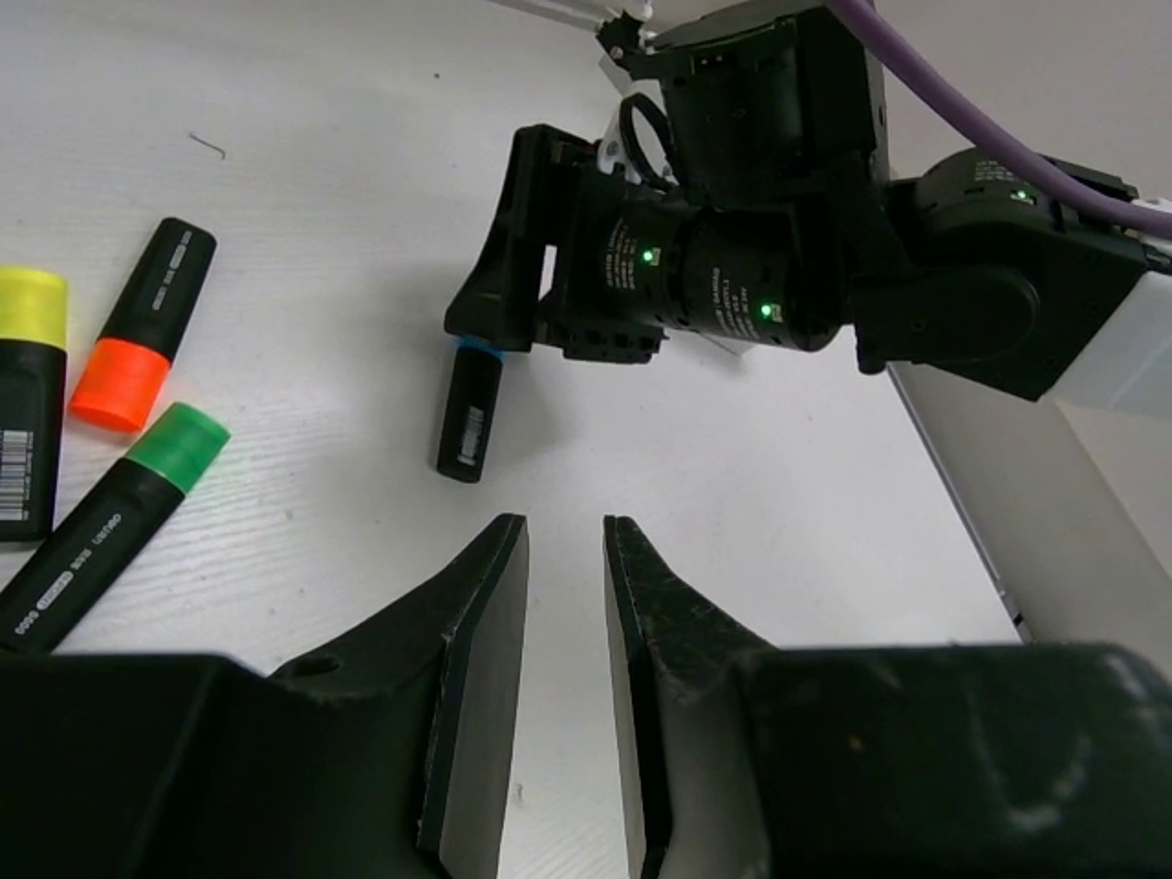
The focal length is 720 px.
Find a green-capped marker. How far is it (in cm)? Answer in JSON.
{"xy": [176, 453], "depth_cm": 27.8}
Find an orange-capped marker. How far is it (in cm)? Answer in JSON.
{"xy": [121, 383], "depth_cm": 27.6}
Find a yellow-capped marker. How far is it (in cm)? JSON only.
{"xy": [28, 304], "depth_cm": 26.7}
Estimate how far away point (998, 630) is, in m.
0.664
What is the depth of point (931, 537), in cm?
65.4
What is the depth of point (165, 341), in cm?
29.4
